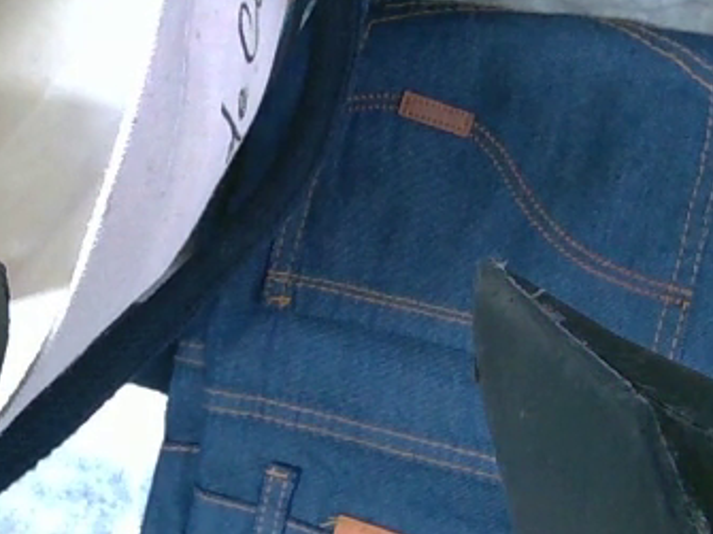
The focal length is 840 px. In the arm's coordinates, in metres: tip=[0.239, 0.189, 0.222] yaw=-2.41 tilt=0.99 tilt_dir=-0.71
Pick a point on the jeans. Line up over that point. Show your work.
Jeans: pixel (682, 184)
Where the gripper would land: (347, 276)
Gap right in the picture ≈ 0.123 m
Gap up in the picture ≈ 0.034 m
Picture right, in the arm's axes = (cos(yaw), sin(yaw)) = (cos(-2.41), sin(-2.41)) = (-0.744, -0.668)
Picture up, in the arm's axes = (-sin(yaw), cos(yaw)) = (0.668, -0.744)
Move = gap right × picture right + gap up × picture up = 0.123 × (-0.744, -0.668) + 0.034 × (0.668, -0.744) = (-0.069, -0.107) m
New position = tip + move = (0.239, 0.189) + (-0.069, -0.107) = (0.170, 0.082) m
Length of the move = √((-0.069)² + (-0.107)²) = 0.127 m
Lined up to begin with (within 0.02 m)? 0.127 ≥ 0.02, so no
